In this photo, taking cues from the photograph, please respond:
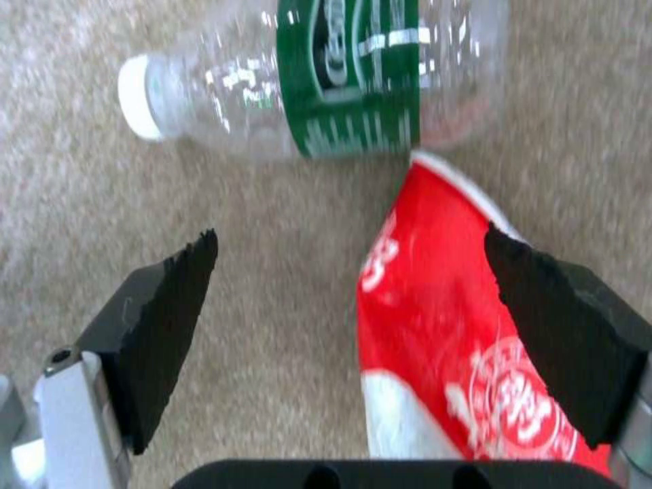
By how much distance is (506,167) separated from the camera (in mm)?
165

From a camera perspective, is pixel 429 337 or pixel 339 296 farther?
pixel 339 296

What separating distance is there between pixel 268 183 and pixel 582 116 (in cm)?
16.3

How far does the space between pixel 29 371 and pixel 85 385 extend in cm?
20.6

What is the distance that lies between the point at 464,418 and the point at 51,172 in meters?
0.275

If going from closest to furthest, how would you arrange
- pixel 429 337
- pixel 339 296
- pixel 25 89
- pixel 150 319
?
pixel 150 319 → pixel 429 337 → pixel 339 296 → pixel 25 89

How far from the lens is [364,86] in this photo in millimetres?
126

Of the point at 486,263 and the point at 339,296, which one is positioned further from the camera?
the point at 339,296

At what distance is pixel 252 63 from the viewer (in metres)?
0.138

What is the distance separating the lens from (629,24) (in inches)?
6.29

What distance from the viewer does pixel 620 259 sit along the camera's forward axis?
5.94 inches

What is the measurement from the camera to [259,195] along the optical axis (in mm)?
191

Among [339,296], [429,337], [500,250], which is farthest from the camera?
[339,296]

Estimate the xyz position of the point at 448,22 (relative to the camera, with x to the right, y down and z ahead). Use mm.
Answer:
(45, -60, 119)

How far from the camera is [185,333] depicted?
0.102 meters

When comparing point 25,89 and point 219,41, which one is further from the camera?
point 25,89

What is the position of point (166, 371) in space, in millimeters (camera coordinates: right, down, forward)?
(-44, 26, 91)

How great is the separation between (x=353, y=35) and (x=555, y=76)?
4.49 inches

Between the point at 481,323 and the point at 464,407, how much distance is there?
27mm

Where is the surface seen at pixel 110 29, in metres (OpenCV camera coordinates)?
(-0.147, -0.110, 0.224)

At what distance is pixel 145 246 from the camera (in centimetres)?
20.3

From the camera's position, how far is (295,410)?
17.5 cm

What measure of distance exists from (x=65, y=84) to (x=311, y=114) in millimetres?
202
